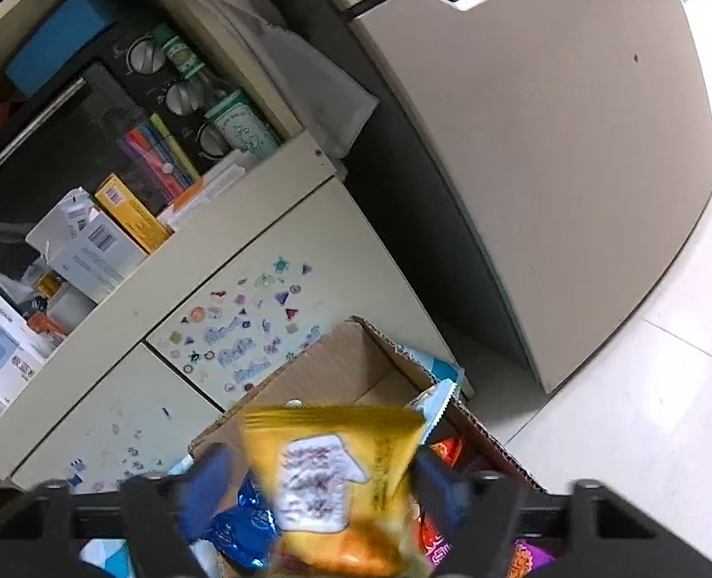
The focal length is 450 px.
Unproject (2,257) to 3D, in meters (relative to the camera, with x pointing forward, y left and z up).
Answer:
(0.434, 0.421, 0.052)

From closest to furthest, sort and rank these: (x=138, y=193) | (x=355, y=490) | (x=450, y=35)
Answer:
(x=355, y=490) < (x=450, y=35) < (x=138, y=193)

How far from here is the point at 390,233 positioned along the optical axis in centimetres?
67.2

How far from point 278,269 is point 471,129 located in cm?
24.1

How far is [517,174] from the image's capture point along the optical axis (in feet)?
1.450

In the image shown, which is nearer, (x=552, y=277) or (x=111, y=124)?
(x=111, y=124)

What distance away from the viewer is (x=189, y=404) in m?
0.479

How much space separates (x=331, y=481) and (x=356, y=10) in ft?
1.182

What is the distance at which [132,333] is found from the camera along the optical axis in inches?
16.95

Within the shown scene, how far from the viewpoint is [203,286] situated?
44.8cm

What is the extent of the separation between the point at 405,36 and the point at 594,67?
255 millimetres

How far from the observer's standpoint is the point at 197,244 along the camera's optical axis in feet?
1.427

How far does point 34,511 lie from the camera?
0.065m

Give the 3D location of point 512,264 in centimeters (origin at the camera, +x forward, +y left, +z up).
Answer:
(48.1, -17.0, 2.9)

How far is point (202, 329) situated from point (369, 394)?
0.190 m

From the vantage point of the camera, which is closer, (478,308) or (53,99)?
(53,99)

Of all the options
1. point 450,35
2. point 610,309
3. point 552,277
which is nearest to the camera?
point 450,35

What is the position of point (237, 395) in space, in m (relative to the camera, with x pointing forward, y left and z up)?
(0.501, 0.135, -0.120)

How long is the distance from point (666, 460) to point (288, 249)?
53.0 centimetres

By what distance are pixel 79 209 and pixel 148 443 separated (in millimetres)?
279

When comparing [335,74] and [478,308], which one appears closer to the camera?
[335,74]

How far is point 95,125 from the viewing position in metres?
0.428

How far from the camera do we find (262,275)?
1.549ft
